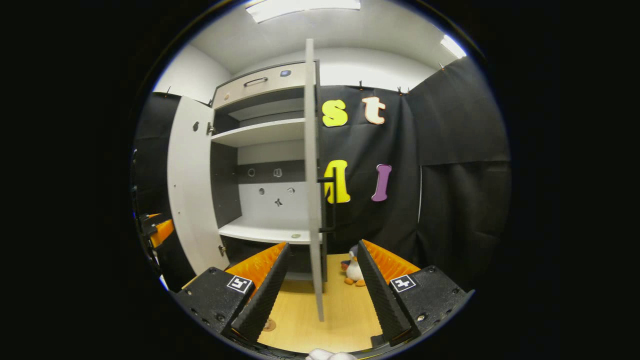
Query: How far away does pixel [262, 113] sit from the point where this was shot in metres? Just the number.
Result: 0.625
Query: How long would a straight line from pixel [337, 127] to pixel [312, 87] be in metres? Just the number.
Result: 0.761
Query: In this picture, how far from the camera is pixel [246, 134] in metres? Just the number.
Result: 0.480
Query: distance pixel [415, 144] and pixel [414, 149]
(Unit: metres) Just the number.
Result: 0.052
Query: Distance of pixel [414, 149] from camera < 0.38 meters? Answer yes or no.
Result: no
